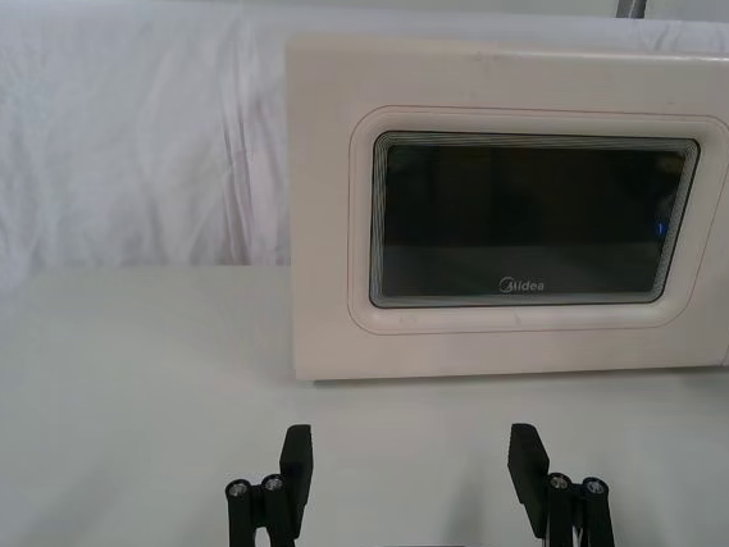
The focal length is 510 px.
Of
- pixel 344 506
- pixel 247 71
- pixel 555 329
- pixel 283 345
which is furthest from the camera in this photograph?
pixel 247 71

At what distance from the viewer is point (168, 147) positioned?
0.64 m

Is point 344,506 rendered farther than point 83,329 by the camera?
No

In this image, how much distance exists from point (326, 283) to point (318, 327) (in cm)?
3.5

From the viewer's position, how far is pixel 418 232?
0.35 m

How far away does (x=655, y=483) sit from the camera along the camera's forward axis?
31.6 cm

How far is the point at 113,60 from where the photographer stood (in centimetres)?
60.4

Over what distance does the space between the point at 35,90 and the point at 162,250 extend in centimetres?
23.6

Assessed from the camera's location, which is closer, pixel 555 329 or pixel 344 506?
pixel 344 506

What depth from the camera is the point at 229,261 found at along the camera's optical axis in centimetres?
70.3

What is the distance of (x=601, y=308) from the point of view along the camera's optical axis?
0.39 meters

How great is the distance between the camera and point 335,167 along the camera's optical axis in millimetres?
319

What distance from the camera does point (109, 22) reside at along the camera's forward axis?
592 mm

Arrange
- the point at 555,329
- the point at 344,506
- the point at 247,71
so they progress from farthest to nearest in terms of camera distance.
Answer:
the point at 247,71 > the point at 555,329 > the point at 344,506

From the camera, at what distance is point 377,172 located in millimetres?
327

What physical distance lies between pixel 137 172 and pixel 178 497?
1.525 feet

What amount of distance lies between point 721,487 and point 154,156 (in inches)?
25.89

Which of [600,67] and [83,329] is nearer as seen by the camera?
[600,67]

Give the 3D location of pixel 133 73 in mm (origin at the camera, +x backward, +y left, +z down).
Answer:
(-610, 276, -240)

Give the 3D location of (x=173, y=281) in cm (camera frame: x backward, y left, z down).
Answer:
(-59.4, 22.1, 0.9)

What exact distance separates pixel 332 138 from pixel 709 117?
0.820 ft

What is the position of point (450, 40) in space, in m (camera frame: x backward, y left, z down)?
(-0.302, -0.052, -0.141)

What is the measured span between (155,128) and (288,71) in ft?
1.34
